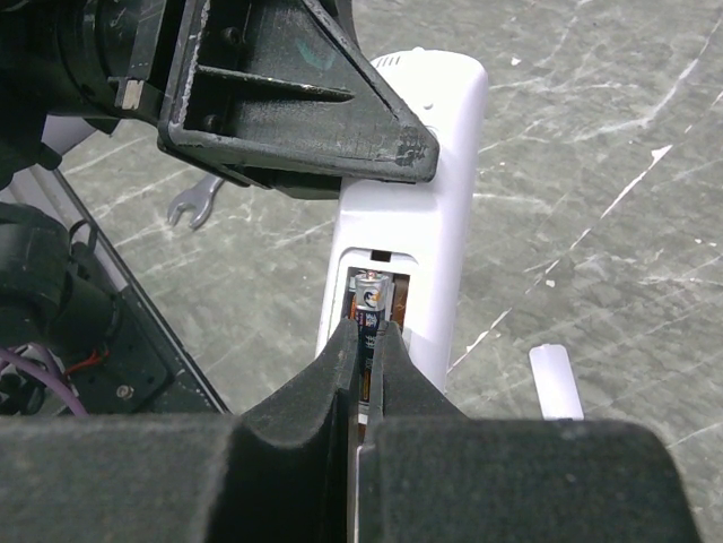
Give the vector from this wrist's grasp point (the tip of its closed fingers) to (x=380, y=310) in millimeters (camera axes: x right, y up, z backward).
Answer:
(3, 6, -3)

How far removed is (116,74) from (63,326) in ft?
0.923

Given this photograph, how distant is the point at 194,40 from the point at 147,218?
0.399m

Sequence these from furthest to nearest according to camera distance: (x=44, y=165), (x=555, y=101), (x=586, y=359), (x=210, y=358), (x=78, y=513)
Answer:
(x=555, y=101)
(x=210, y=358)
(x=586, y=359)
(x=44, y=165)
(x=78, y=513)

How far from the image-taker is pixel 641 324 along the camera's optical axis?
35.5cm

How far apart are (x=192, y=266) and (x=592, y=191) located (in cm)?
37.1

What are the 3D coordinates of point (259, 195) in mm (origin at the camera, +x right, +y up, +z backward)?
(-102, 76, -497)

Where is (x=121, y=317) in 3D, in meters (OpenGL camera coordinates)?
(-0.215, -0.041, -0.450)

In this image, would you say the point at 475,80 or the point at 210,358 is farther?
the point at 210,358

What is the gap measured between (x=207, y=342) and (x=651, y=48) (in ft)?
1.685

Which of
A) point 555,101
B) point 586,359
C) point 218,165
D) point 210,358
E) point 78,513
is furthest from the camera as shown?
point 555,101

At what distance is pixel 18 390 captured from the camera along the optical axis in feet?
1.453

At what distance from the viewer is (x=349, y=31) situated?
0.202m

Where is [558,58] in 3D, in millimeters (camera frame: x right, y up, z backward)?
(204, 220, -493)

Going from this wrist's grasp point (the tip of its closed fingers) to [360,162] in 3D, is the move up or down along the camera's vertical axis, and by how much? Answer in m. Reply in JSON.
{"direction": "up", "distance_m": 0.051}

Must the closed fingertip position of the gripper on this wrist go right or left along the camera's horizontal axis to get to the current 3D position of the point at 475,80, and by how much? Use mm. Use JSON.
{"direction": "right", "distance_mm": 34}

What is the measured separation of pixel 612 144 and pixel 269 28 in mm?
375

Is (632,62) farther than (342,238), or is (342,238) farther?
(632,62)

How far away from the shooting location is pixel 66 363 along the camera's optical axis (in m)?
0.437

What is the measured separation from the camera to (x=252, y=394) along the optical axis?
0.400m

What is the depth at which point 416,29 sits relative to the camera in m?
0.561

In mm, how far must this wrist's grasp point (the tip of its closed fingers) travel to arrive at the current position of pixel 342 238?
32

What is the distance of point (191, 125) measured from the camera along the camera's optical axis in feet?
0.508

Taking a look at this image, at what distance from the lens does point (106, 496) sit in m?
0.031

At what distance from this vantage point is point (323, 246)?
451 mm

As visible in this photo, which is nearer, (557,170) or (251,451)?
(251,451)

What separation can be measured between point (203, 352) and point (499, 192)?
295 mm
